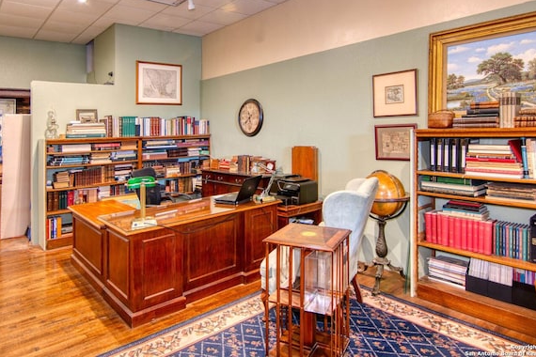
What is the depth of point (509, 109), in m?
2.709
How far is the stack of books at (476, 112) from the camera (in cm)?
287.3
